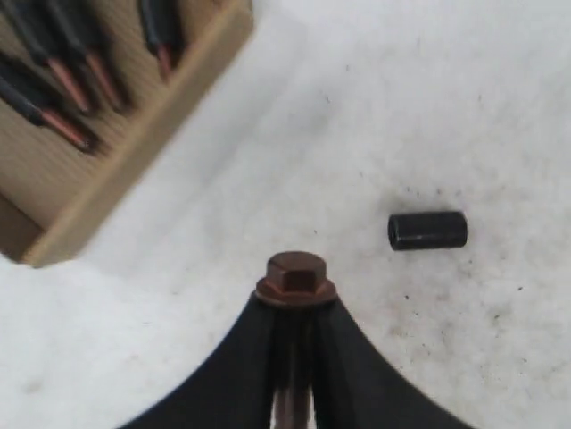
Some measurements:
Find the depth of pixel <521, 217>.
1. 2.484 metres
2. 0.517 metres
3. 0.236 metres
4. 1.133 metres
3.
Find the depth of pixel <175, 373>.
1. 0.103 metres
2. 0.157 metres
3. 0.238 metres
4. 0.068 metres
3.
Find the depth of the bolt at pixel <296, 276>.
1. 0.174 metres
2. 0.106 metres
2.
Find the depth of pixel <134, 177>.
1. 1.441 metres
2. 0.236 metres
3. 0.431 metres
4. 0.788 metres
2.
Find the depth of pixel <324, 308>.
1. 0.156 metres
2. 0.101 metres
2.
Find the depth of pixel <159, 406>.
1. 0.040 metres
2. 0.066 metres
2.
